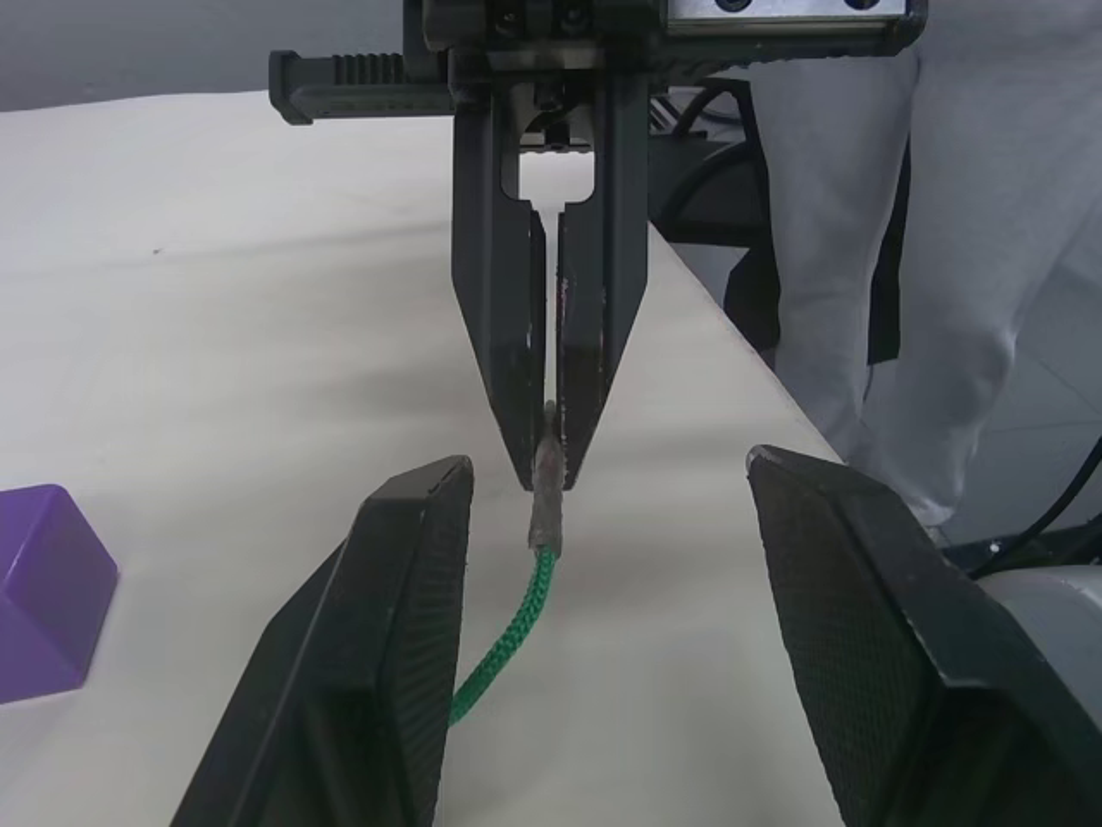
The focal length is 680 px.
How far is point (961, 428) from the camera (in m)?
0.815
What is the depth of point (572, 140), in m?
0.133
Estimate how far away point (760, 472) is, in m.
0.094
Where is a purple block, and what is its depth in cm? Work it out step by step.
Location: (59, 576)
Opposite edges: (58, 486), (58, 691)
Size in the image = 691 - 486 = 205 px
Physical size ≈ 3.9 cm
Depth = focal length · physical size / size in the image = 680 · 3.9 / 205 = 12.9 cm
